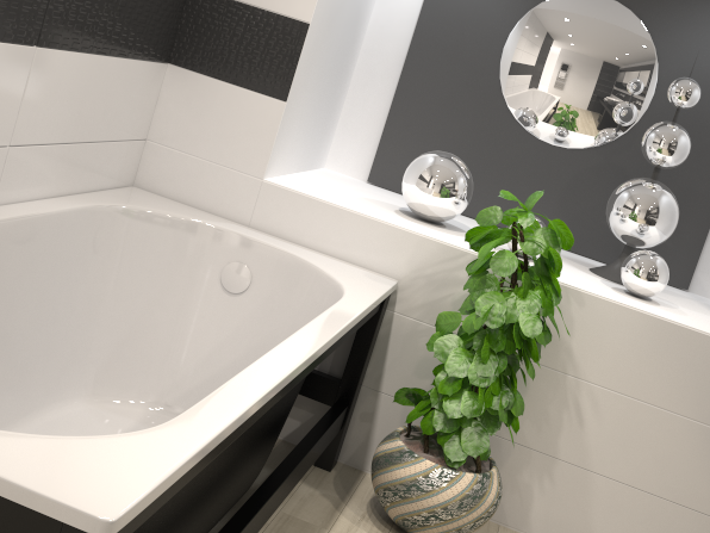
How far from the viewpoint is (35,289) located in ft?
9.99

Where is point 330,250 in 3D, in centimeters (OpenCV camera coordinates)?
(-8, -5, 362)

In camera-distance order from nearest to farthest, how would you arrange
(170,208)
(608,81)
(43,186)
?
(43,186) → (170,208) → (608,81)

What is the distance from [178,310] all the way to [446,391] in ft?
3.15

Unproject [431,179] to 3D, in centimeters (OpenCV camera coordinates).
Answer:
(27, -31, 373)

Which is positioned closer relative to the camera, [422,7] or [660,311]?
[660,311]

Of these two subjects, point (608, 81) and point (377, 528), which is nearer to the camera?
point (377, 528)

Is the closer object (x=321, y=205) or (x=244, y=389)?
(x=244, y=389)

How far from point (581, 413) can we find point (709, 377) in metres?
0.42

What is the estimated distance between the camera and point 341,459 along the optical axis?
12.2ft

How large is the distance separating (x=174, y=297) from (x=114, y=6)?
3.21 feet

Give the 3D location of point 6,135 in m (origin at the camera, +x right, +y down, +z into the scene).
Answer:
(-0.93, -0.35, 2.81)

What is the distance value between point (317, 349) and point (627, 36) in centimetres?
221

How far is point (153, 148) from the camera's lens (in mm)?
3712

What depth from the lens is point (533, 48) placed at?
4140 millimetres

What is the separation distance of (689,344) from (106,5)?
2.10m

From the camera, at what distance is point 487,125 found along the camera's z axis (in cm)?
426

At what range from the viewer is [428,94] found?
4291 millimetres

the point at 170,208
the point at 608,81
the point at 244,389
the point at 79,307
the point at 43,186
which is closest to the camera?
the point at 244,389

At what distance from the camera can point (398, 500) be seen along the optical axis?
3.22m

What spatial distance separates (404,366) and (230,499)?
0.96m

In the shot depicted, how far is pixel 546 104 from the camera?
13.6 feet

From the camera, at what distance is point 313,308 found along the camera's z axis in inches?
132
